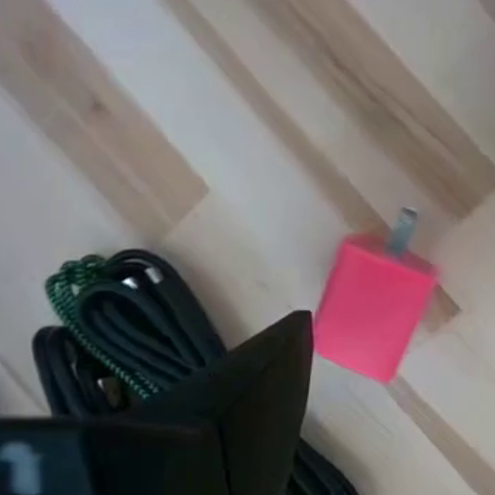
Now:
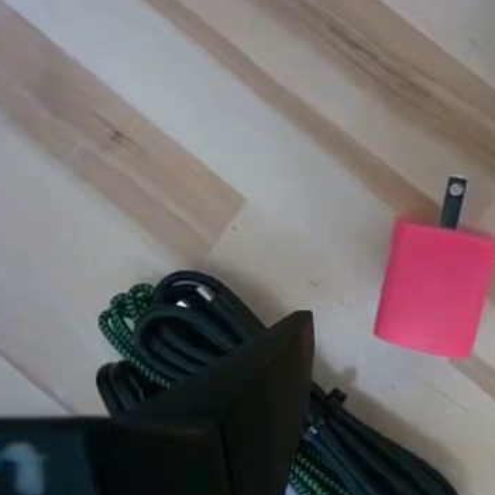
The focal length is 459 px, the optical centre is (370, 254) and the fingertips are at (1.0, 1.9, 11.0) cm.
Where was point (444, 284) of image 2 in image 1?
[379, 308]
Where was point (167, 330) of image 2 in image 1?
[109, 306]
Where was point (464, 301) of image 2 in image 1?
[396, 327]
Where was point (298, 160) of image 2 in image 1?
[267, 162]
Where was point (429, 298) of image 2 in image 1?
[363, 319]
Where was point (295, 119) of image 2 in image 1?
[272, 123]
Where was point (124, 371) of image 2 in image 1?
[62, 337]
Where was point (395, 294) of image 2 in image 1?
[333, 311]
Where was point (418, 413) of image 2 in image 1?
[345, 431]
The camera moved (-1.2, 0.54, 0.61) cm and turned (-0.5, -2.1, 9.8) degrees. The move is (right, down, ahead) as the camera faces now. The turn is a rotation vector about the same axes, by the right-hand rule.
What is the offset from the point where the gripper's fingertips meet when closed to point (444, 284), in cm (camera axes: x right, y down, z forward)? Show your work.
In image 1: (379, 308)
Lens distortion: small
With the camera's turn undone = (379, 308) rotated by (0.5, 2.1, -9.8) degrees = (404, 300)
Parallax in x = 404 - 444 = -40 px
Pixels from centre = 404 - 370 = 34 px
Depth = (focal length × move right - pixels from centre × move ahead) / parallax = (459 × (-1.2) - 34 × 0.61) / (-40) = (-550.8 - 20.74) / (-40) = -571.54 / (-40) = 14.3 cm
Right of the camera = (x - centre x) × depth / focal length = (444 - 370) × 14.3 / 459 = 2.3 cm
Down from the camera = (y - centre y) × depth / focal length = (284 - 254) × 14.3 / 459 = 0.9 cm
Offset = (right, down, depth) - fingertips = (2.3, 0.9, 14.3) - (1.0, 1.9, 11.0) = (1.3, -1.0, 3.3) cm
Between the fingers? no
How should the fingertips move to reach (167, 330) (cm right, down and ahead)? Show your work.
In image 1: (109, 306)
Lens distortion: small
With the camera's turn undone = (109, 306) rotated by (0.5, 2.1, -9.8) degrees = (143, 342)
Parallax in x = 143 - 167 = -24 px
Pixels from centre = 143 - 370 = -227 px
Depth = (focal length × move right - pixels from centre × move ahead) / parallax = (459 × (-1.2) - (-227) × 0.61) / (-24) = (-550.8 - (-138.47)) / (-24) = -412.33 / (-24) = 17.2 cm
Right of the camera = (x - centre x) × depth / focal length = (167 - 370) × 17.2 / 459 = -7.6 cm
Down from the camera = (y - centre y) × depth / focal length = (330 - 254) × 17.2 / 459 = 2.8 cm
Offset = (right, down, depth) - fingertips = (-7.6, 2.8, 17.2) - (1.0, 1.9, 11.0) = (-8.6, 0.9, 6.2) cm
Between the fingers? no
